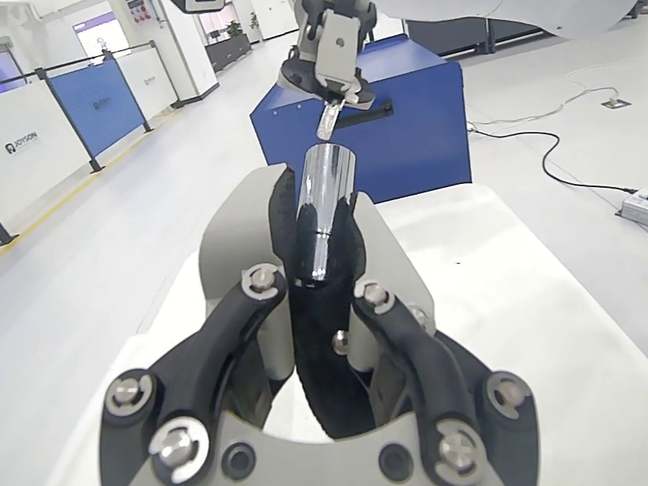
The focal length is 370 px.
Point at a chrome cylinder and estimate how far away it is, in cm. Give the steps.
Position in the image: (328, 167)
Endpoints: (317, 282), (332, 144)
Size in the image = sqrt((332 - 317)**2 + (282 - 144)**2) = 139 px
Actual size ~ 4.9 cm
Distance = focal length * actual size / size in the image = 370 * 4.9 / 139 = 13.0 cm
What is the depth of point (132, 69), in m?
5.37
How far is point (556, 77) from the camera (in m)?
2.83
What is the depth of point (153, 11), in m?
5.64
